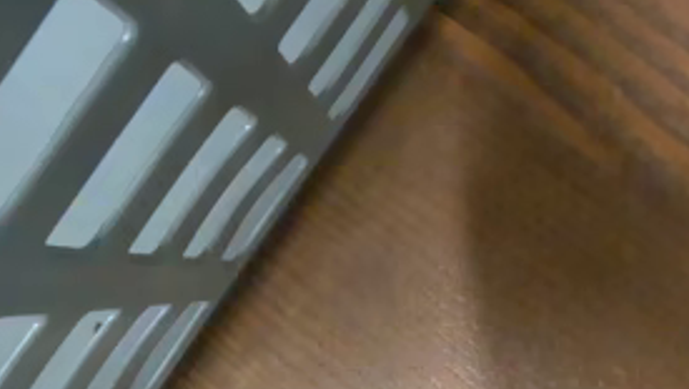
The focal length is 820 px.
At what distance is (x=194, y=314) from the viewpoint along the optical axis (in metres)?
0.191

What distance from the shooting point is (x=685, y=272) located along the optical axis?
0.196m

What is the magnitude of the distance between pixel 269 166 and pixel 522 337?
7.9 cm

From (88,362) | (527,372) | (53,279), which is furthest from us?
(527,372)

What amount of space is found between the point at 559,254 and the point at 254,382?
3.46 inches

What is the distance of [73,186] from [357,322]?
10.8cm

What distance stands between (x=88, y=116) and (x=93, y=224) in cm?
2.4

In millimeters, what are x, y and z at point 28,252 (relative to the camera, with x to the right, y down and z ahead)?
(-44, 9, 121)

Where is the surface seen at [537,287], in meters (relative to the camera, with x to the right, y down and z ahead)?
(0.050, 0.024, 0.205)

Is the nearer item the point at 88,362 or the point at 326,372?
the point at 88,362

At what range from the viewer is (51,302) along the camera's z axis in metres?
0.134

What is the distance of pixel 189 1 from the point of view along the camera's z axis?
0.117 m

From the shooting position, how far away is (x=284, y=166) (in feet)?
0.604

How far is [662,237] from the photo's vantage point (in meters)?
0.199

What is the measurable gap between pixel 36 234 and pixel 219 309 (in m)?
0.107

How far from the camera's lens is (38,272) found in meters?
0.126

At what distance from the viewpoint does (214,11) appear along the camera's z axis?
0.125m

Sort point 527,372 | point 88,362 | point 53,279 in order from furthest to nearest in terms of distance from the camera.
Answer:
point 527,372 → point 88,362 → point 53,279

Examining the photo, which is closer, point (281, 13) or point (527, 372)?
point (281, 13)

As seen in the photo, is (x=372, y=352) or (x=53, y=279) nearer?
(x=53, y=279)

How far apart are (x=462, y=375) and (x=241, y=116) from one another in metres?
0.093

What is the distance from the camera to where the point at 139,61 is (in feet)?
0.380

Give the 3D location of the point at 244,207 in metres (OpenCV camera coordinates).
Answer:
(-0.020, 0.003, 0.175)
